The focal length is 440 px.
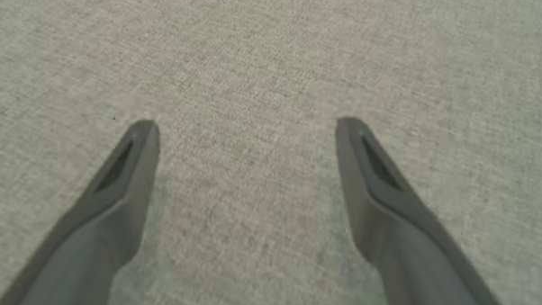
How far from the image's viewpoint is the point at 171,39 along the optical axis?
15.3 cm

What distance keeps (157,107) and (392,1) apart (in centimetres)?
11.1

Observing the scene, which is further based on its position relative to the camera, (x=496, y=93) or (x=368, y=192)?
(x=496, y=93)

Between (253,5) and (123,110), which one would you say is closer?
(123,110)

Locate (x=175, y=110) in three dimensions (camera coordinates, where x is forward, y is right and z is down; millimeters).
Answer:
(131, -29, -13)

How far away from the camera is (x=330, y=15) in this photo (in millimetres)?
171

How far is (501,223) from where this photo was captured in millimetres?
118

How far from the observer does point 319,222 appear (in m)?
0.11

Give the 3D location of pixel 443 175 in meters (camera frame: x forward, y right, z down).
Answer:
(0.125, 0.046, 0.006)

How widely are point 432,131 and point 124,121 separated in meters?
0.09

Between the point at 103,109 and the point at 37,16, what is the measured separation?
0.06 m

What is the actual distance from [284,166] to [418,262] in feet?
0.17

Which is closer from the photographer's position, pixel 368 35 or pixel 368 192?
pixel 368 192

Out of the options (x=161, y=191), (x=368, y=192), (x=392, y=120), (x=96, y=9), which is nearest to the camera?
(x=368, y=192)

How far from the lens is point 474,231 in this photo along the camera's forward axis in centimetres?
11.5

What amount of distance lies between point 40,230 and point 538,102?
5.97 inches

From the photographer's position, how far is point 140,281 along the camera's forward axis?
9.9cm

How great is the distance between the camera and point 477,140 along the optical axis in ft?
0.44

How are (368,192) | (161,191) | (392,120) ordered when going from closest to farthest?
(368,192), (161,191), (392,120)

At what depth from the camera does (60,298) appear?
67mm

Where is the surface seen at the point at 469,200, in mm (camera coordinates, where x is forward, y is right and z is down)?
(121, 51, 12)

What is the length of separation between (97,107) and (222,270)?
0.06 m

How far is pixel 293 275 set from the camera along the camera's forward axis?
0.10m
